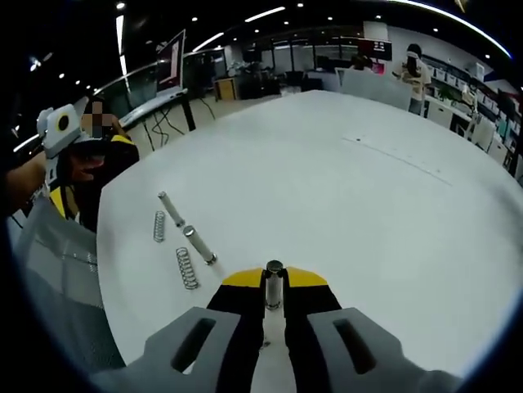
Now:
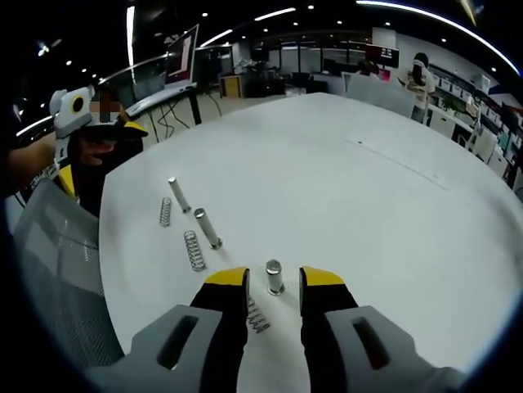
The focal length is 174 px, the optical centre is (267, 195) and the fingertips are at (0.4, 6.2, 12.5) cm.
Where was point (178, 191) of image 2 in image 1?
[170, 206]
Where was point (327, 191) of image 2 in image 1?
[325, 195]
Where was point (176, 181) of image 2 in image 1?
[166, 195]
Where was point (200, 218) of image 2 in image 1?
[190, 235]
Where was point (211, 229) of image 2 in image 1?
[203, 246]
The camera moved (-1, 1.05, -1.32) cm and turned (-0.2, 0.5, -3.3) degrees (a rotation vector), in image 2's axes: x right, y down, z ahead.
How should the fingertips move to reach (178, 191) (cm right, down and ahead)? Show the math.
In image 1: (170, 206)
Lens distortion: too large to triangulate
Depth: about 21.6 cm
Right of the camera: about -12.3 cm
Down from the camera: about -0.4 cm
From the fingertips = (right, down, depth) - fingertips = (-12.3, -0.4, 21.6) - (0.4, 6.2, 12.5) = (-12.7, -6.6, 9.1) cm
Would the fingertips close on that exact spot? no
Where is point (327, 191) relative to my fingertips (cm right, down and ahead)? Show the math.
In image 1: (325, 195)
Lens distortion: small
With the camera's turn undone = (325, 195) rotated by (0.2, -0.5, 3.3) degrees = (323, 198)
Disparity in y = 198 - 191 = 7 px, too small to triangulate
Depth: about 25.5 cm
Right of the camera: about 9.1 cm
Down from the camera: about -0.5 cm
From the fingertips = (right, down, depth) - fingertips = (9.1, -0.5, 25.5) - (0.4, 6.2, 12.5) = (8.7, -6.7, 13.0) cm
Would the fingertips close on that exact spot? no
